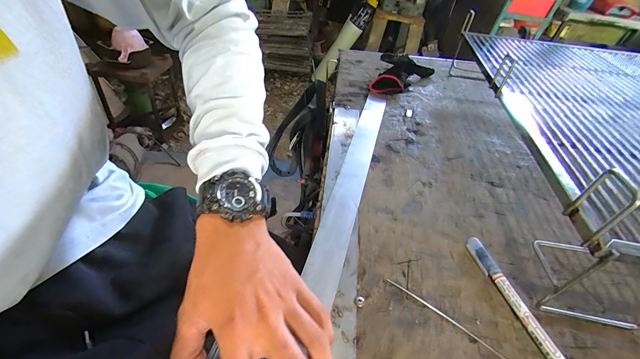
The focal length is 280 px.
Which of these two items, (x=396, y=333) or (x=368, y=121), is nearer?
(x=396, y=333)

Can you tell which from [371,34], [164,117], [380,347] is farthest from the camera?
[371,34]

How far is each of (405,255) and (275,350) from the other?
181 mm

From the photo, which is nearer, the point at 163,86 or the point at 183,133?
the point at 183,133

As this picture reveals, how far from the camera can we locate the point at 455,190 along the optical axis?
0.41 m

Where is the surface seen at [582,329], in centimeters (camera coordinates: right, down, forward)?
(25.5, 14.6, 26.9)

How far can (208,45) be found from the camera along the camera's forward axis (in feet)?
0.89

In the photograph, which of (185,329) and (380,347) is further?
(380,347)

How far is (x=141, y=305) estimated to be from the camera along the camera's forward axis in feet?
1.05

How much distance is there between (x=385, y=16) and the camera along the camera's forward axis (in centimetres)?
200.7

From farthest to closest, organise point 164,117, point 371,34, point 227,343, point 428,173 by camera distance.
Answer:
1. point 371,34
2. point 164,117
3. point 428,173
4. point 227,343

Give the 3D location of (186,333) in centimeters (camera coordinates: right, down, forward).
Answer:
(-10.3, 11.9, 21.5)

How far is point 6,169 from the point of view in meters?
0.19

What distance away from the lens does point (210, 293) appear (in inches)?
8.02

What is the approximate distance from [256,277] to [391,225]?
0.20 meters

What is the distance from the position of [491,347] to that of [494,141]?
377 mm

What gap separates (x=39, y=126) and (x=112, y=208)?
0.511ft

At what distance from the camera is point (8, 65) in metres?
0.17

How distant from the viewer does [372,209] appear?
0.36 metres

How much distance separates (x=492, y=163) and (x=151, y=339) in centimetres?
53.5

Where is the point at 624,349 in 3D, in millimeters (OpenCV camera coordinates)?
(286, 160, 260)

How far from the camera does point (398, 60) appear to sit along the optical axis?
2.165ft

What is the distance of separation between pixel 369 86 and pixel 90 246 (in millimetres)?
563
